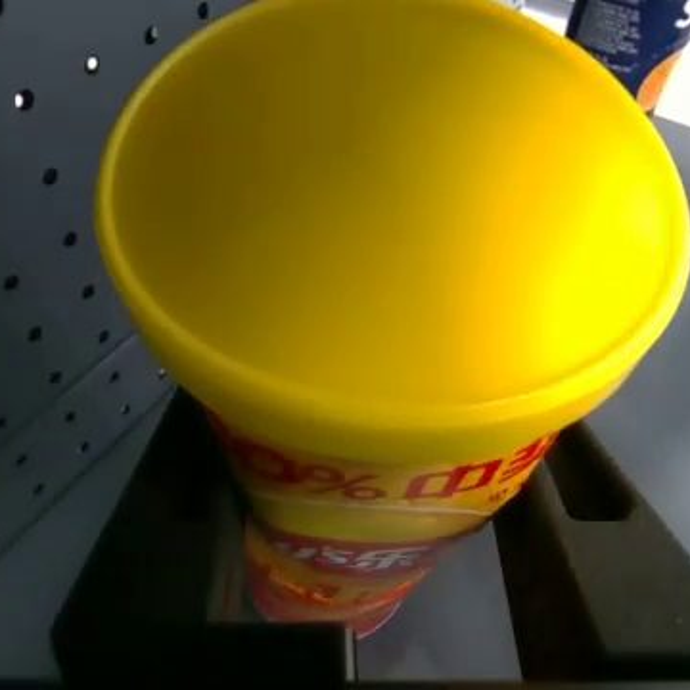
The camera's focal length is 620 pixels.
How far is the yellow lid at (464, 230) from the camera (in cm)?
6.5
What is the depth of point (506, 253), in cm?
6.3
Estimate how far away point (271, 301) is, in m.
0.060
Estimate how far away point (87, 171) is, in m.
0.220
